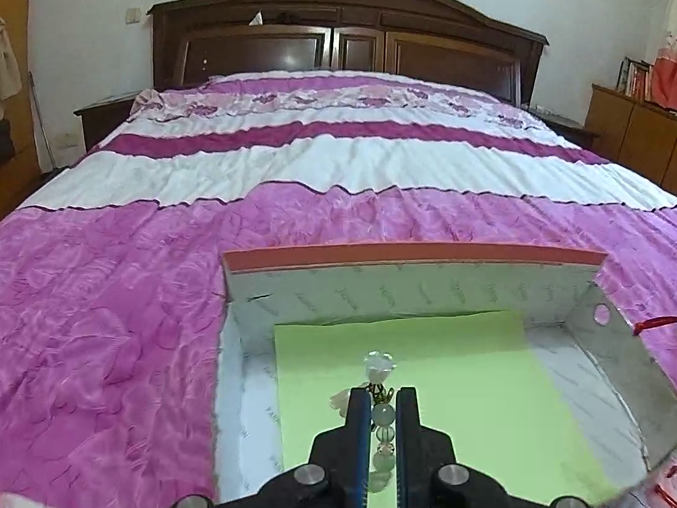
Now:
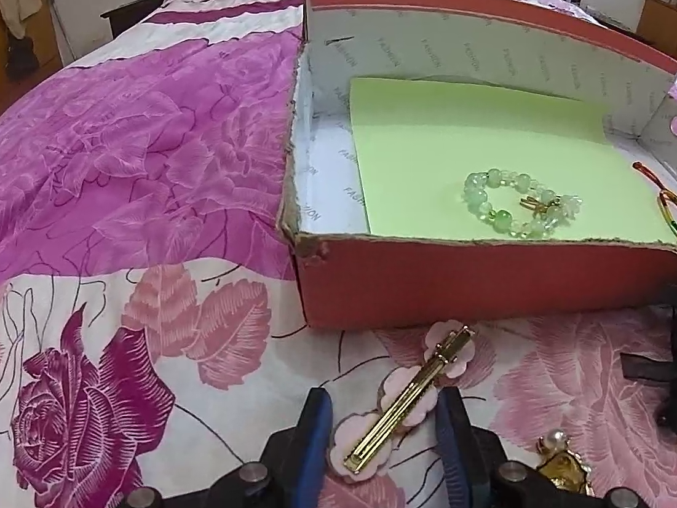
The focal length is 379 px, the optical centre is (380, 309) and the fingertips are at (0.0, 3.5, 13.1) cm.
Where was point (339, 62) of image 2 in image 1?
[262, 314]
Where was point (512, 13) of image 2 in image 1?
[424, 254]
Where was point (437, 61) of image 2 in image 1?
[354, 305]
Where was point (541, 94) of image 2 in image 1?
[458, 315]
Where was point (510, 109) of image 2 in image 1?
[426, 338]
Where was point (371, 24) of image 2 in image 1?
[287, 283]
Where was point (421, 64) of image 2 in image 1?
[339, 308]
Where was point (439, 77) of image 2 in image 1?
[357, 317]
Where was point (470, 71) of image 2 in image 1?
[387, 308]
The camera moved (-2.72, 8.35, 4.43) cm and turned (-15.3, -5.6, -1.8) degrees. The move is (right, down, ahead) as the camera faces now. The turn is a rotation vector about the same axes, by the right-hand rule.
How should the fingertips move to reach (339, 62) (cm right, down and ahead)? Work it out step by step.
Match in image 1: (262, 314)
Lens distortion: too large to triangulate
Depth by eye ≈ 18.7 cm
Right of the camera ≈ -2.4 cm
Down from the camera ≈ -14.5 cm
Offset = (right, down, depth) − fingertips = (-2.4, -14.5, 18.7) − (0.0, 3.5, 13.1) = (-2.4, -18.0, 5.6) cm
Would the fingertips close on that exact spot? no
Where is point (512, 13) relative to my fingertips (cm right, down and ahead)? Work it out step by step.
Match in image 1: (424, 254)
Lens distortion: too large to triangulate
Depth by eye ≈ 16.2 cm
Right of the camera ≈ 7.8 cm
Down from the camera ≈ -17.4 cm
Offset = (right, down, depth) − fingertips = (7.8, -17.4, 16.2) − (0.0, 3.5, 13.1) = (7.8, -20.9, 3.1) cm
Would the fingertips close on that exact spot? no
